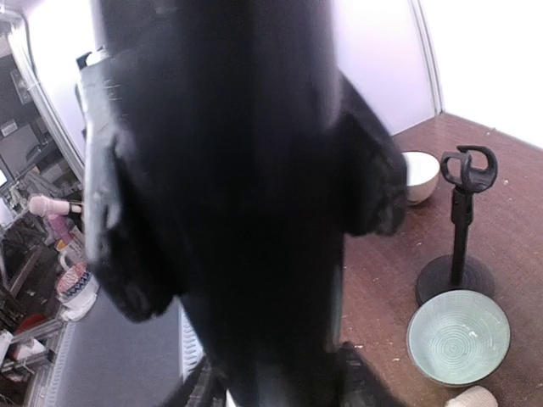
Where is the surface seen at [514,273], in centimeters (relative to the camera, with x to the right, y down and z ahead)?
(32.8, 9.9, 29.2)

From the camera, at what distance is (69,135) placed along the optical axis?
582mm

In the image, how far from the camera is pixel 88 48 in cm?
51.2

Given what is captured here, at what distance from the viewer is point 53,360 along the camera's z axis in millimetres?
453

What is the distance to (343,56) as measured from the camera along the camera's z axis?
2.214 feet

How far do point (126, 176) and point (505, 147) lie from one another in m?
0.725

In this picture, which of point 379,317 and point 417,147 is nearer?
point 379,317

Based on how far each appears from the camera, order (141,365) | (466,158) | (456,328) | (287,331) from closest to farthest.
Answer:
(287,331) < (466,158) < (456,328) < (141,365)

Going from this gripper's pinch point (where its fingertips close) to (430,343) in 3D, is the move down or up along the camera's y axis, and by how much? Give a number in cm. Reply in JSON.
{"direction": "down", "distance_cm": 10.4}

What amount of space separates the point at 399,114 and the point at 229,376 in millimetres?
868

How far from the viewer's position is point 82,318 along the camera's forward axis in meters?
0.561

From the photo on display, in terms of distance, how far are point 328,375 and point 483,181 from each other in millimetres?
223

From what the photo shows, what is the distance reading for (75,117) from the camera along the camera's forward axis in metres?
0.570

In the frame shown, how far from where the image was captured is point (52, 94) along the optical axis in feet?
1.726

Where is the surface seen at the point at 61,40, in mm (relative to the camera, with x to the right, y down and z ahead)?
(-510, -385, 476)

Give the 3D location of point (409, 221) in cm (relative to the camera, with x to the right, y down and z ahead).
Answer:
(23.2, 3.5, 46.3)

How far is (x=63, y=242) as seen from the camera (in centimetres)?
68.5

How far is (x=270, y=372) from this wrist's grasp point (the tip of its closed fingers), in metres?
0.039

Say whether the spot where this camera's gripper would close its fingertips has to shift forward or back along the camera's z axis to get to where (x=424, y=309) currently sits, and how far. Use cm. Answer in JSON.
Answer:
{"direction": "forward", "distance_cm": 17.9}

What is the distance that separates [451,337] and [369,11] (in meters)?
0.764

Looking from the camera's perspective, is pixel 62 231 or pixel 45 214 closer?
pixel 45 214

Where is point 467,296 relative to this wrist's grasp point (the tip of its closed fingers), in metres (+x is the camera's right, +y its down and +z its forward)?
(0.211, 0.050, 0.166)

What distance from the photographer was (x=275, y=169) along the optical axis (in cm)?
4.3

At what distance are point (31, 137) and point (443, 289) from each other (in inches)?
40.11

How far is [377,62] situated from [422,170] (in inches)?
15.11

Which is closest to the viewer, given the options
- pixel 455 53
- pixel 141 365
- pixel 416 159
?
pixel 141 365

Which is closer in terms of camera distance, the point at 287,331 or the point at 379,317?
the point at 287,331
